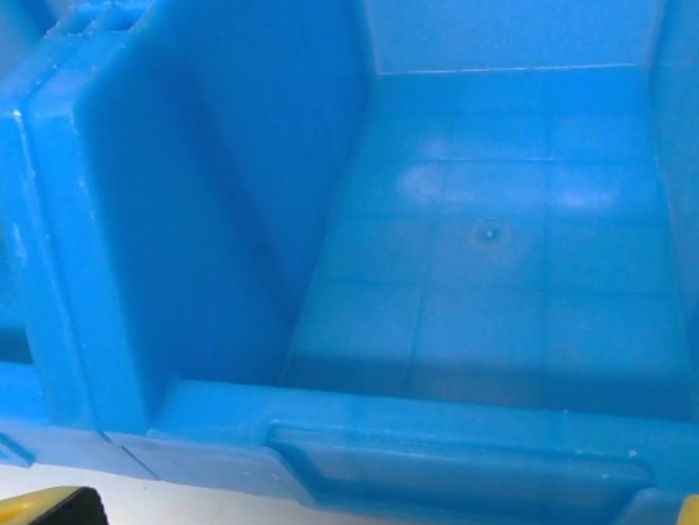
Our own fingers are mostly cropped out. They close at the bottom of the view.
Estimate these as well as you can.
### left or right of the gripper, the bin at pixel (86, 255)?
left

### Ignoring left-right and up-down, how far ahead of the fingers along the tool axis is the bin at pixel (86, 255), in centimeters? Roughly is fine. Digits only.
4

